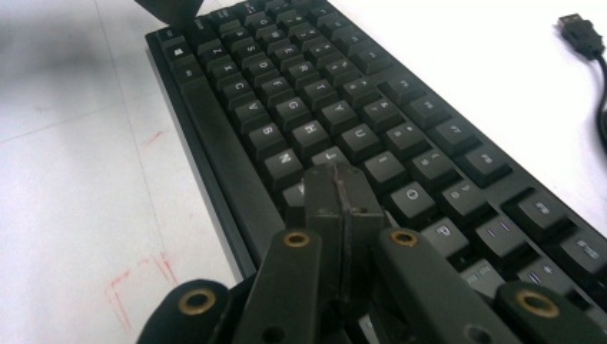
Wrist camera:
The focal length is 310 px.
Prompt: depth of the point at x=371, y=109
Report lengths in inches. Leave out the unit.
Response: 6.1

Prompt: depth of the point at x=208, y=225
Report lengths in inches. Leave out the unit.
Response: 5.7

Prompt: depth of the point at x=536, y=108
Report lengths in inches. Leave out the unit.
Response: 7.3

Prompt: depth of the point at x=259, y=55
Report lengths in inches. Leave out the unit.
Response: 7.3

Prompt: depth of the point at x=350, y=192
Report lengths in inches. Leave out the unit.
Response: 3.3

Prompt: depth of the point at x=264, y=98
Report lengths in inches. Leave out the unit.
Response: 6.6

